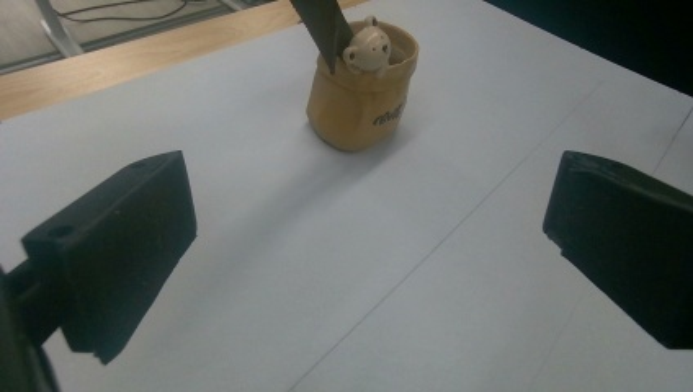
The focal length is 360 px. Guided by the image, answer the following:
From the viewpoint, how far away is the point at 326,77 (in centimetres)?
26.3

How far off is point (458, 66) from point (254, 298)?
1.133 feet

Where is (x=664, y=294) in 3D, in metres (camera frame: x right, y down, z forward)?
(0.057, 0.018, 0.063)

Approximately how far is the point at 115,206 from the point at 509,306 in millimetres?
236

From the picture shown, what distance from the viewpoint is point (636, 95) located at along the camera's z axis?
1.381ft

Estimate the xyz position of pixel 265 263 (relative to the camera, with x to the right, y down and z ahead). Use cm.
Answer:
(-5.2, 4.4, 22.9)

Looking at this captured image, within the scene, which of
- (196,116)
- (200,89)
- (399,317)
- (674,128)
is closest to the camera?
(399,317)

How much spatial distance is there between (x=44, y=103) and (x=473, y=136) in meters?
0.395

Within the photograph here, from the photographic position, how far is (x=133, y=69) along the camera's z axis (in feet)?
1.202

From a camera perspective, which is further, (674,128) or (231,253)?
(674,128)

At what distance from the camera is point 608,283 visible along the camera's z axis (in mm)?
73

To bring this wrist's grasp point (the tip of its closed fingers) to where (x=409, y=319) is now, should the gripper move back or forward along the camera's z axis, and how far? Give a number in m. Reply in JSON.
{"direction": "forward", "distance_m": 0.110}

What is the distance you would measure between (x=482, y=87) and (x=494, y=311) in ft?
0.847

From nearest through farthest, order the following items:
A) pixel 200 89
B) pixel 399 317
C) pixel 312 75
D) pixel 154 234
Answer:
pixel 154 234, pixel 399 317, pixel 200 89, pixel 312 75

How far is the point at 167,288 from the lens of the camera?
0.211 meters

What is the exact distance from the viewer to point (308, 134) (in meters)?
0.309

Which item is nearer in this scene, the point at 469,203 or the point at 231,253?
the point at 231,253

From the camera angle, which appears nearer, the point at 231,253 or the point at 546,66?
the point at 231,253

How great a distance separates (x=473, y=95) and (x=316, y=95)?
18.8 centimetres

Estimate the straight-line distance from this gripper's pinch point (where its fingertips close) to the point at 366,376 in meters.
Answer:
0.136

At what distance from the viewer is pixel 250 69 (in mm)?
357

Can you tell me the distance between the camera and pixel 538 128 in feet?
1.171

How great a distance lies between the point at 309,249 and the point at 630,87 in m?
0.452

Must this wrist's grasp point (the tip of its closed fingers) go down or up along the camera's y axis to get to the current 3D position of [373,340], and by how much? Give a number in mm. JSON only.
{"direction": "down", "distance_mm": 89}

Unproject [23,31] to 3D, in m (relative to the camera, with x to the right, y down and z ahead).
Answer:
(-1.269, -0.647, 1.389)

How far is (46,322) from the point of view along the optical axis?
2.11 inches

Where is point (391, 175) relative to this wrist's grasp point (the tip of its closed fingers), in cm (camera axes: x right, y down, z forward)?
(3.2, -1.2, 18.3)
